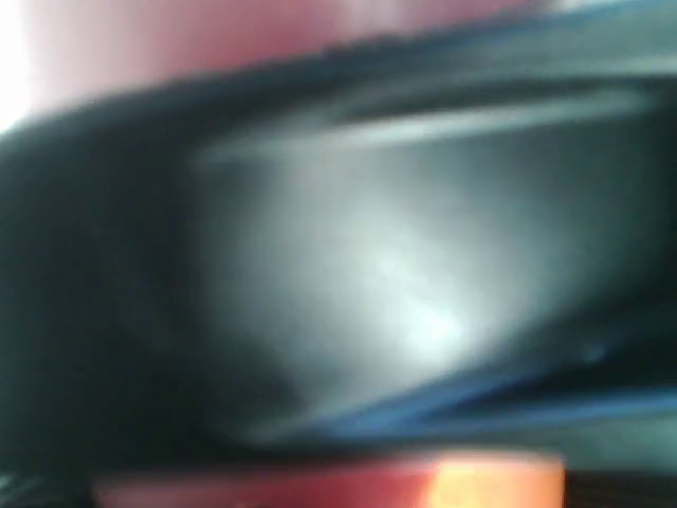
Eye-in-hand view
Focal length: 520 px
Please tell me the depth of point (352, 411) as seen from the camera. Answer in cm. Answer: 5 cm
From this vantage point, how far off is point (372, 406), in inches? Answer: 2 in
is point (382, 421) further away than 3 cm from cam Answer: yes
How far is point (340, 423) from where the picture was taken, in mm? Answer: 47 mm
